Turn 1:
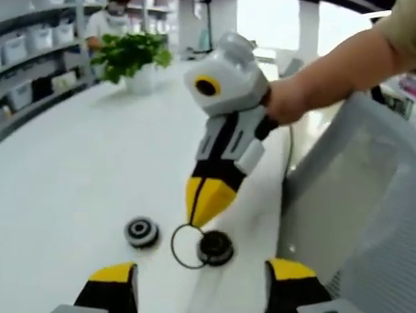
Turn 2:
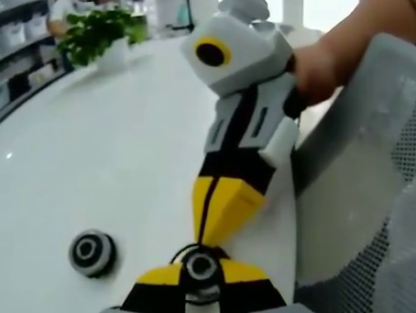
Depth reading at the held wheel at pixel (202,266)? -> 11.6 centimeters.
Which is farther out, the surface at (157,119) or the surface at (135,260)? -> The surface at (157,119).
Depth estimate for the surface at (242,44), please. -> 11.8 centimeters.
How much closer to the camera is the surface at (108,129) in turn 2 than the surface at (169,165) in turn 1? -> 5.0 centimeters.
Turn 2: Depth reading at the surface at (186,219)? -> 16.7 centimeters.
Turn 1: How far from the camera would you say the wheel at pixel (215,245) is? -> 19.8 centimeters.
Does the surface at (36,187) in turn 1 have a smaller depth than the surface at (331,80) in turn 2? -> No.
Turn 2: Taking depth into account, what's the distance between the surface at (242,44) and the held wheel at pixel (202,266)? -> 15.4 centimeters.
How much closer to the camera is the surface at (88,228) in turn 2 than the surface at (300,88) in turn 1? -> 5.9 centimeters.
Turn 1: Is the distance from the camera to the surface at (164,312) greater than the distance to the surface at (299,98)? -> No.
